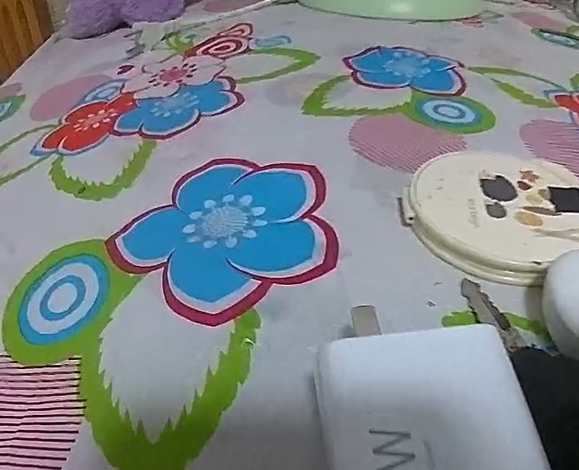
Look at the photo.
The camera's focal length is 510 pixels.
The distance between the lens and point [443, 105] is 26.5 cm.
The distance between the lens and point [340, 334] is 14.9 cm.
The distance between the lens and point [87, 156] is 25.4 cm.
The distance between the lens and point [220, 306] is 16.2 cm.
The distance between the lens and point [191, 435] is 12.7 cm.
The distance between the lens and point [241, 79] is 30.7 cm.
